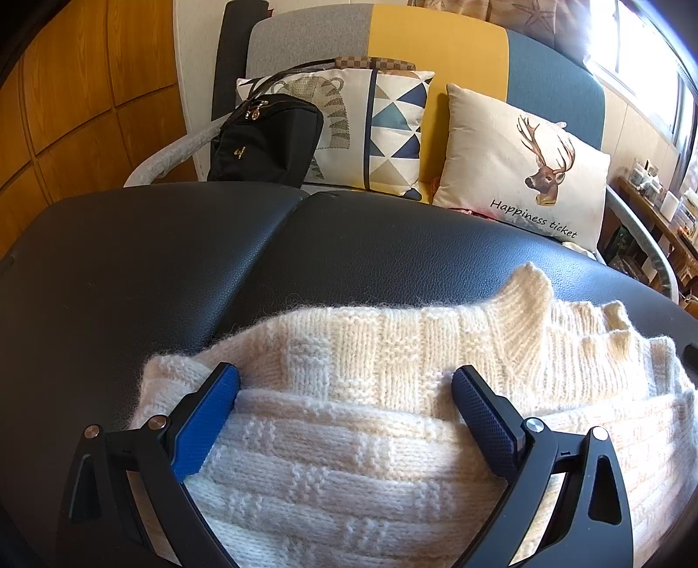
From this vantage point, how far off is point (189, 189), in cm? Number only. 26.5
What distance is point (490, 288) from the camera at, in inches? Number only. 6.7
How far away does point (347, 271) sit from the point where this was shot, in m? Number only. 0.176
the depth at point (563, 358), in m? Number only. 0.114
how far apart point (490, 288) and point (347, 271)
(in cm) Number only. 10.1
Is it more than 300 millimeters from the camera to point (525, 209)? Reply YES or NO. YES
